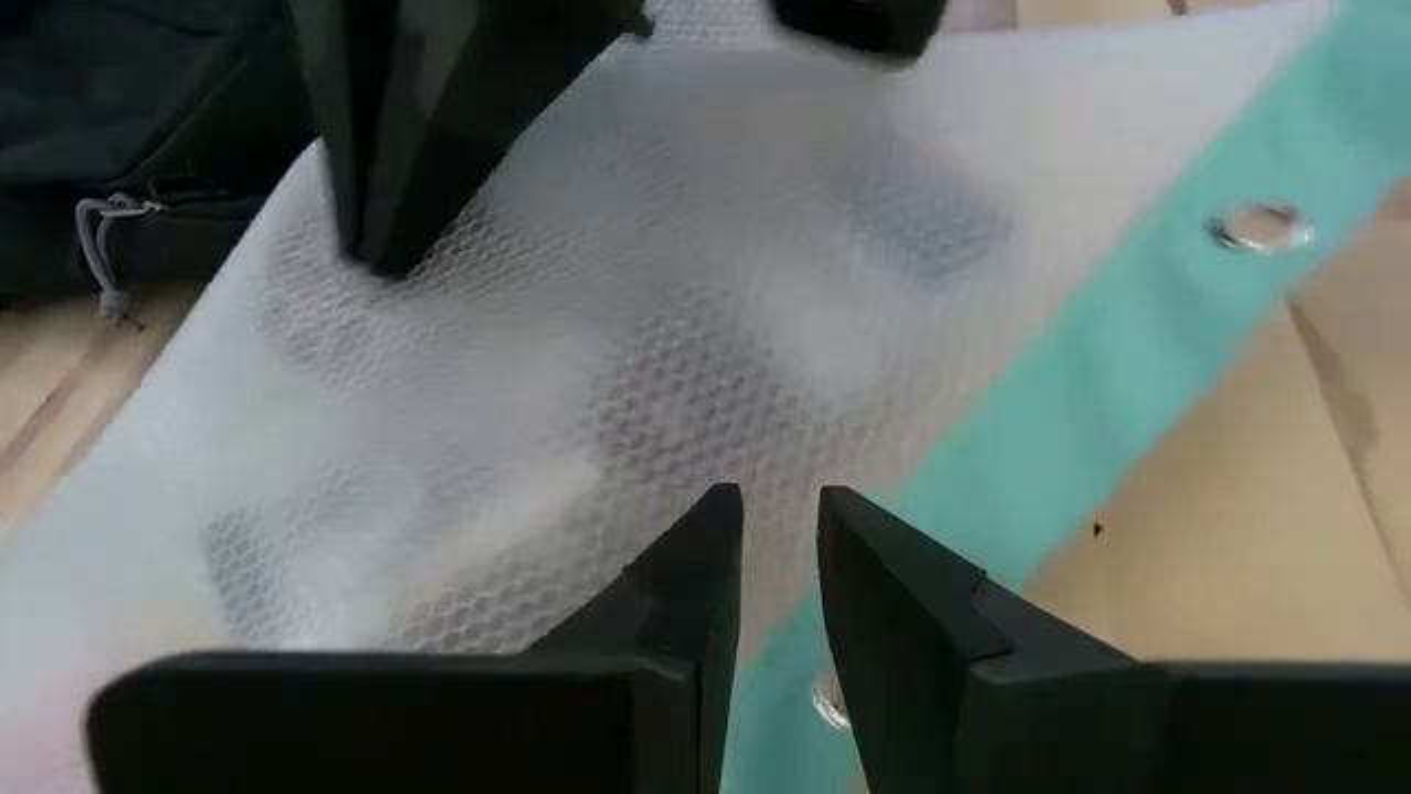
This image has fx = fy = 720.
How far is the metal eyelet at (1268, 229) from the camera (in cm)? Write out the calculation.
Physical size: about 2.3 cm
Edge pixels: (1209, 229), (1312, 229)
Size in pixels = 1312 - 1209 = 103 px
Depth = focal length * physical size / size in pixels = 720 * 2.3 / 103 = 16.1 cm
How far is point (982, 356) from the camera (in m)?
0.152
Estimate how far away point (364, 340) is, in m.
0.186
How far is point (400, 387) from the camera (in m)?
0.181
